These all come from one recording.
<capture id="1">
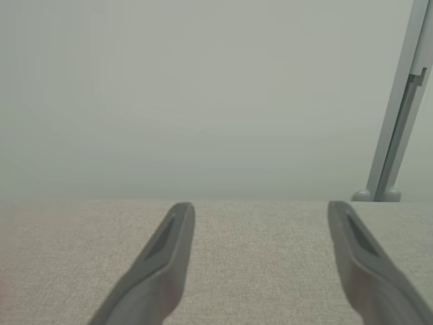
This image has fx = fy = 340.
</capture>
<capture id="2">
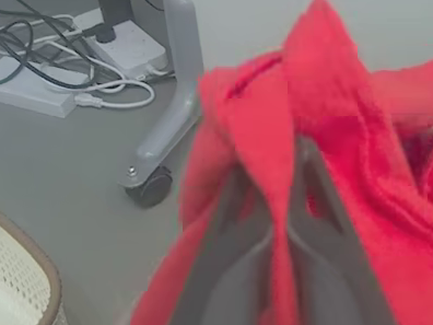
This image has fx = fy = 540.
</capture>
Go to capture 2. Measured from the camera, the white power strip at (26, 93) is 98.5 centimetres away.
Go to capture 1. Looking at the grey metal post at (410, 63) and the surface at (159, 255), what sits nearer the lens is the surface at (159, 255).
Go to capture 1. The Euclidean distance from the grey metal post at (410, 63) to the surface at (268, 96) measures 27.6 centimetres.
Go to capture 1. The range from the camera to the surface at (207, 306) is 24.3 centimetres.
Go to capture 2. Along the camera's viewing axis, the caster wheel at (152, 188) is 78.6 centimetres out.
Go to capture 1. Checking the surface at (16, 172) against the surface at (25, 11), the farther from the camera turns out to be the surface at (16, 172).
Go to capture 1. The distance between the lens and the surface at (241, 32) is 57.4 centimetres.
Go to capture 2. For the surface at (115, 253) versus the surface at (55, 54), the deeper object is the surface at (55, 54).
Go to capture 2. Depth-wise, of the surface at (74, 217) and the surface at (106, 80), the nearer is the surface at (74, 217).
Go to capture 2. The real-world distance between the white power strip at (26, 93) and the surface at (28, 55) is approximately 10.5 centimetres.
